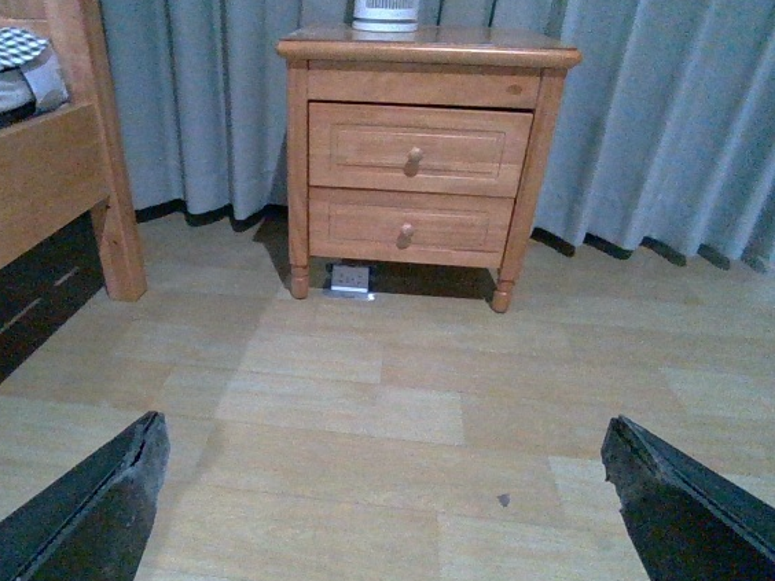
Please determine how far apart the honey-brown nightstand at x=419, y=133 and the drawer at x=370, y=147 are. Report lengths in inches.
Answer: 3.3 inches
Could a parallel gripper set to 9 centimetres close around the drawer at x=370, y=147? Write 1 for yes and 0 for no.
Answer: 0
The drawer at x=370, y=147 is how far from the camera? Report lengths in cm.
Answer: 92.1 centimetres
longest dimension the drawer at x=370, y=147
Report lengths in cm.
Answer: 35.5 centimetres
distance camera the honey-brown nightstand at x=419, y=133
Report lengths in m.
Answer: 0.900 metres
